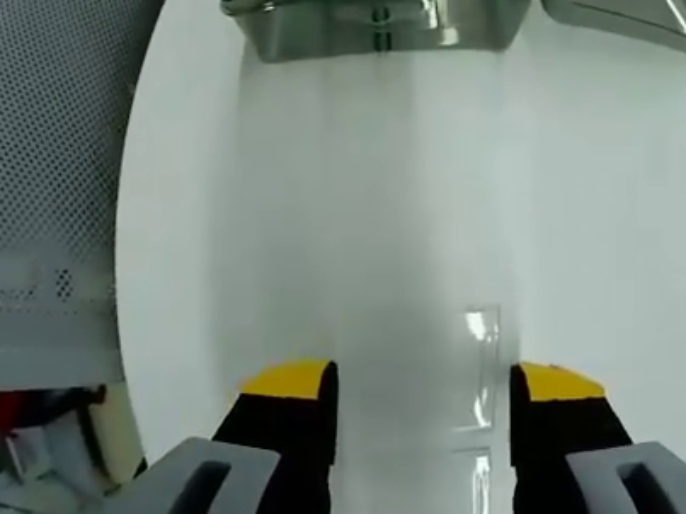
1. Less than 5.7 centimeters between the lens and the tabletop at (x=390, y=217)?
No
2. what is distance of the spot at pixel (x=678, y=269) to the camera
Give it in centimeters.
~10.5 centimeters
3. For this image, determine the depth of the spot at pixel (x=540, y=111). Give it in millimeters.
~120 millimeters
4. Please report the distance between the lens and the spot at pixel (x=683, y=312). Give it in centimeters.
~10.3 centimeters
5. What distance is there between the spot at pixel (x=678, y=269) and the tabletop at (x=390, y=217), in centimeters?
~12.9 centimeters
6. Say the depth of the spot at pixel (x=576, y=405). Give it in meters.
~0.068 meters
